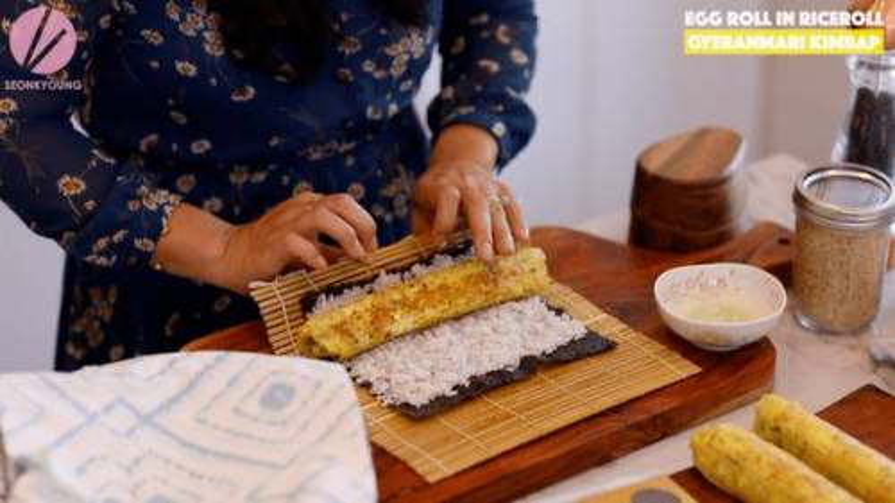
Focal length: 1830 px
Input: How long is the wooden lid in actual size, in feet? Answer in JSON.
Output: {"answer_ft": 0.3}
Input: How long is the rolled egg omelette at (421, 303), as best you can tell, in feet? Answer in JSON.
Output: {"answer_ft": 0.7}
Input: Can you estimate how wide the wooden canister actually is, in feet? Answer in JSON.
Output: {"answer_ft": 0.4}
